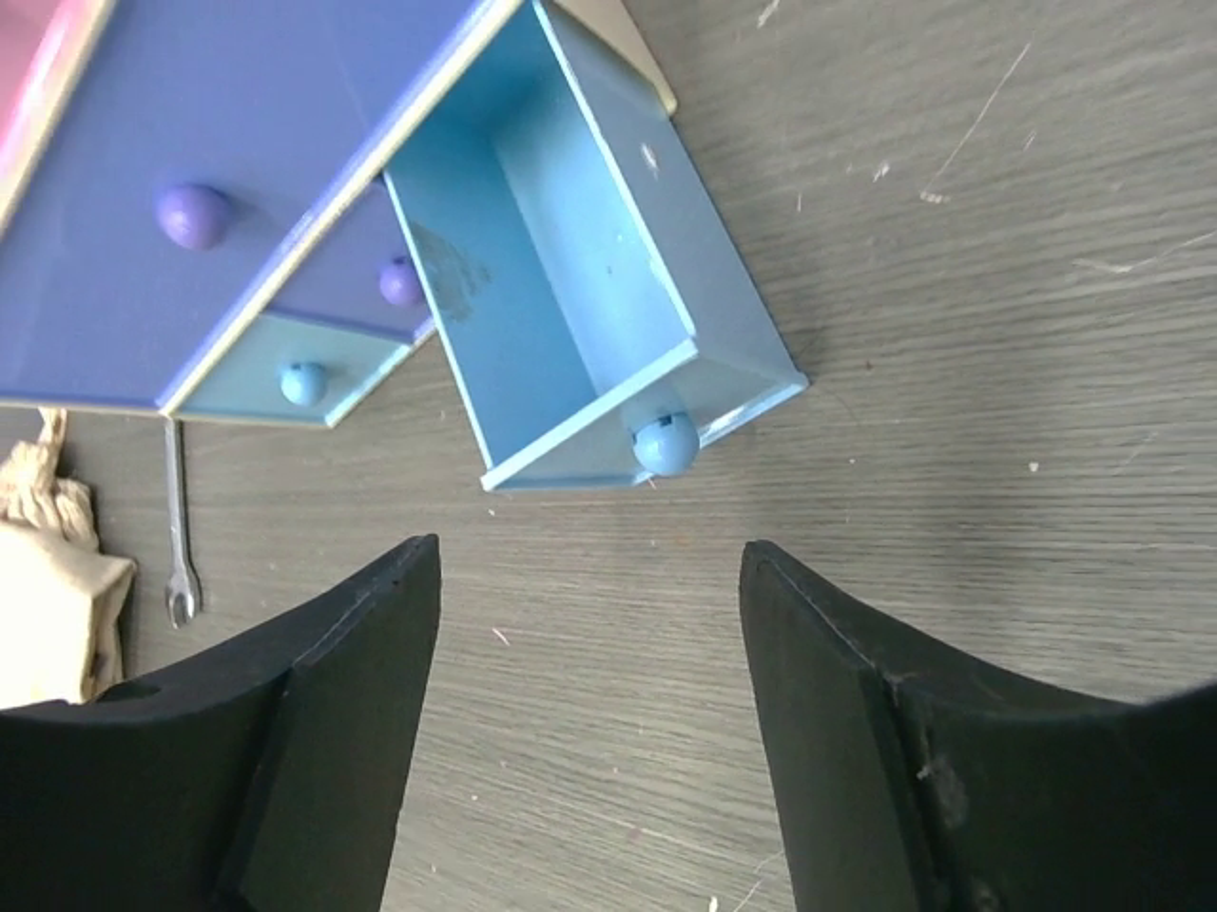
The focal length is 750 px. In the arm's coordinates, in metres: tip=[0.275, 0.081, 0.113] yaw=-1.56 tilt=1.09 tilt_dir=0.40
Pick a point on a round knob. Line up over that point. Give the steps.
Round knob: at (666, 445)
Going straight down, the gripper lands at: (787, 545)
Gap right in the image ≈ -0.018 m
Gap up in the image ≈ 0.029 m
Image right, in the arm's axes = (cos(yaw), sin(yaw)) = (cos(-1.56), sin(-1.56)) = (0.011, -1.000)
Image up, in the arm's axes = (-sin(yaw), cos(yaw)) = (1.000, 0.011)
Move = gap right × image right + gap up × image up = -0.018 × (0.011, -1.000) + 0.029 × (1.000, 0.011) = (0.029, 0.018) m
Target = tip + move = (0.275, 0.081) + (0.029, 0.018) = (0.304, 0.099) m
Distance to move = √(0.029² + 0.018²) = 0.034 m
Lined up before the move (within 0.02 m)? 0.034 ≥ 0.02, so no
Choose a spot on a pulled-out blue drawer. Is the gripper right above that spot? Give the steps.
Pulled-out blue drawer: at (615, 342)
Going straight down, the gripper lands at: (787, 545)
Gap right in the image ≈ -0.060 m
Gap up in the image ≈ 0.073 m
Image right, in the arm's axes = (cos(yaw), sin(yaw)) = (cos(-1.56), sin(-1.56)) = (0.011, -1.000)
Image up, in the arm's axes = (-sin(yaw), cos(yaw)) = (1.000, 0.011)
Move = gap right × image right + gap up × image up = -0.060 × (0.011, -1.000) + 0.073 × (1.000, 0.011) = (0.072, 0.061) m
Target = tip + move = (0.275, 0.081) + (0.072, 0.061) = (0.347, 0.142) m
Distance to move = √(0.072² + 0.061²) = 0.094 m
Lined up (within 0.02 m)? 0.094 ≥ 0.02, so no
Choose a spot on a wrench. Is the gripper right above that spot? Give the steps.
Wrench: at (183, 593)
Going straight down, the gripper lands at: (787, 545)
Gap right in the image ≈ -0.386 m
Gap up in the image ≈ -0.034 m
Image right, in the arm's axes = (cos(yaw), sin(yaw)) = (cos(-1.56), sin(-1.56)) = (0.011, -1.000)
Image up, in the arm's axes = (-sin(yaw), cos(yaw)) = (1.000, 0.011)
Move = gap right × image right + gap up × image up = -0.386 × (0.011, -1.000) + (-0.034) × (1.000, 0.011) = (-0.038, 0.386) m
Target = tip + move = (0.275, 0.081) + (-0.038, 0.386) = (0.237, 0.467) m
Distance to move = √((-0.038)² + 0.386²) = 0.388 m
Lined up (within 0.02 m)? 0.388 ≥ 0.02, so no
